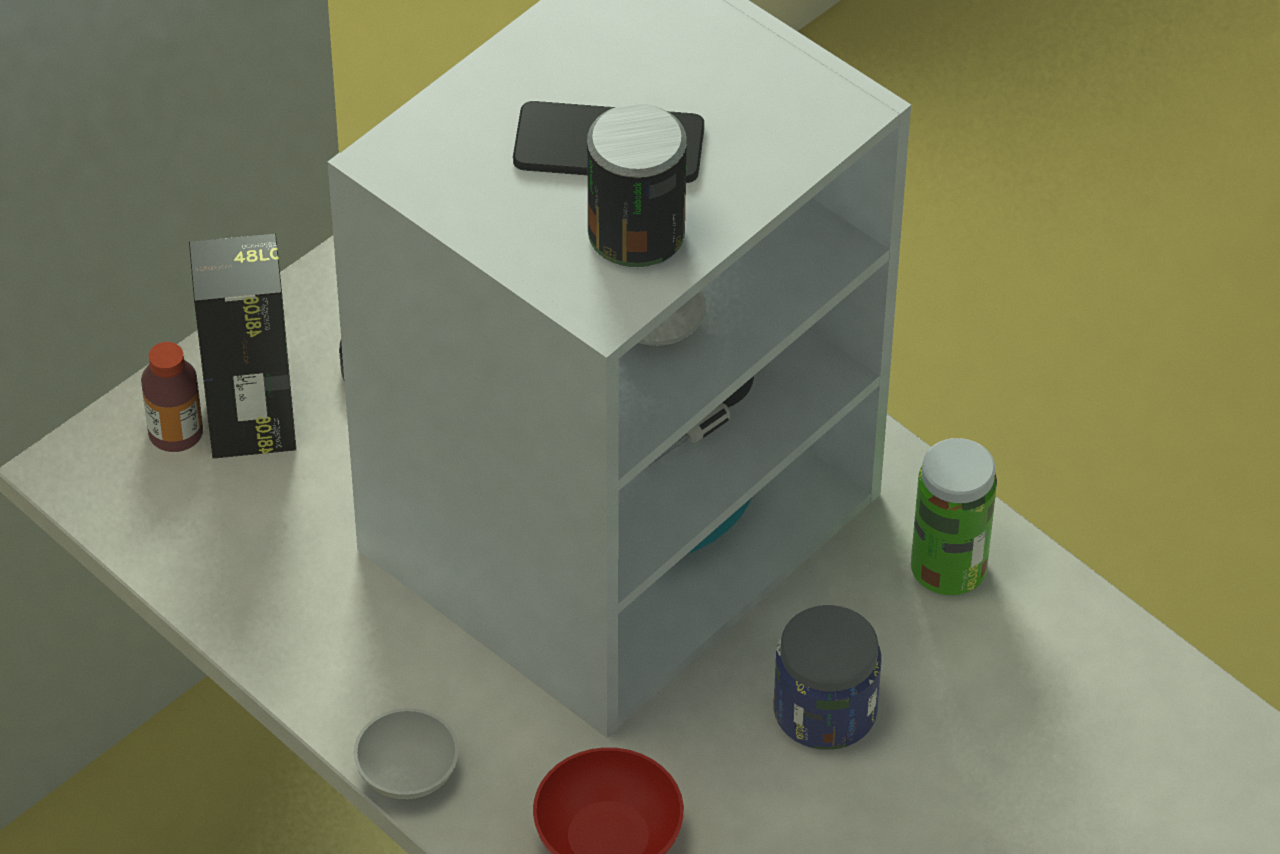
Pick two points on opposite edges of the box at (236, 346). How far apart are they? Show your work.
Actual size ≈ 7.4 cm
Endpoints: (200, 350), (286, 341)
Size in the image = √((286 - 200)² + (350 - 341)²) = 86 px
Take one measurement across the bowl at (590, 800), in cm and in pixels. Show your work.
Actual size ≈ 12.1 cm
Endpoints: (534, 800), (682, 800)
Size in the image = 682 - 534 = 148 px
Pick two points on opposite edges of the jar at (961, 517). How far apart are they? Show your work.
Actual size ≈ 6.4 cm
Endpoints: (915, 513), (992, 520)
Size in the image = √((992 - 915)² + (520 - 513)²) = 77 px
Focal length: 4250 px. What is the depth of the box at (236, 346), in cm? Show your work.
Distance from the camera = focal length × actual size / size in the image = 4250 × 7.4 / 86 = 365.7 cm
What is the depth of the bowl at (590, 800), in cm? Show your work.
Distance from the camera = focal length × actual size / size in the image = 4250 × 12.1 / 148 = 347.5 cm
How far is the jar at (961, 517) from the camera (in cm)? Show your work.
Distance from the camera = focal length × actual size / size in the image = 4250 × 6.4 / 77 = 353.2 cm
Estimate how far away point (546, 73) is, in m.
3.344
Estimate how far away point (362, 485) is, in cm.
358.0
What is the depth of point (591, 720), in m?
3.540
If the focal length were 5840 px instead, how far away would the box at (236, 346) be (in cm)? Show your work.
Distance from the camera = focal length × actual size / size in the image = 5840 × 7.4 / 86 = 502.5 cm
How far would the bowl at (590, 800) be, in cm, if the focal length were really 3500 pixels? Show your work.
Distance from the camera = focal length × actual size / size in the image = 3500 × 12.1 / 148 = 286.1 cm
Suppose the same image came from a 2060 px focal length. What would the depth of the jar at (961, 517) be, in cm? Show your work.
Distance from the camera = focal length × actual size / size in the image = 2060 × 6.4 / 77 = 171.2 cm
